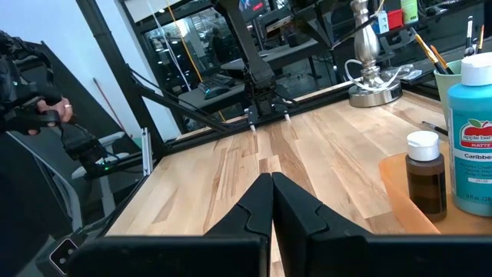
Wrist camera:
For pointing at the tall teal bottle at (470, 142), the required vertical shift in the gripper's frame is down.
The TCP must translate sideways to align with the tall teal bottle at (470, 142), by 195 mm right.
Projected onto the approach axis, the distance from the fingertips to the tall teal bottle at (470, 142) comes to 120 mm.
